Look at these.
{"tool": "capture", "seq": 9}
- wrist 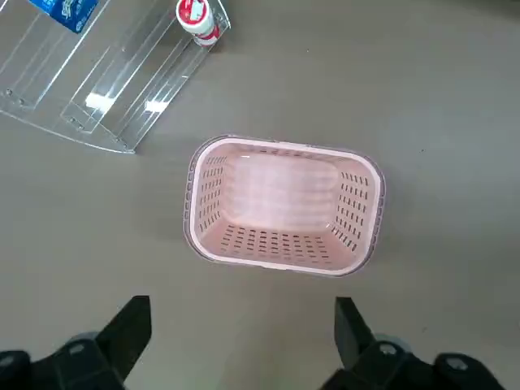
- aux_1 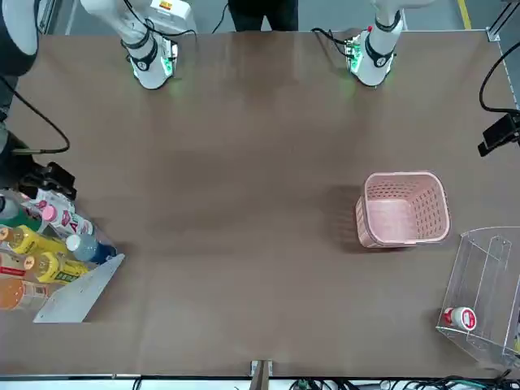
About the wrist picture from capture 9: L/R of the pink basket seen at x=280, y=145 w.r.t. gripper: right
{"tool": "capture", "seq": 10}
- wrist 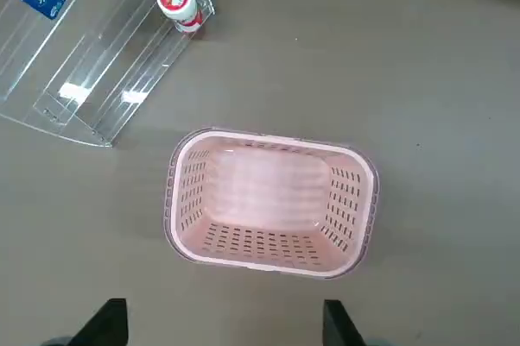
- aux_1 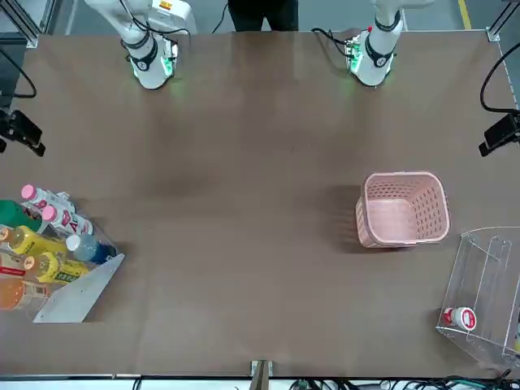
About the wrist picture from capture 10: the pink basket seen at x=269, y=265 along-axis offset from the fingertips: 33.8 cm
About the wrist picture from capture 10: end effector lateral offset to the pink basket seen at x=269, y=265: right: 4.0 cm
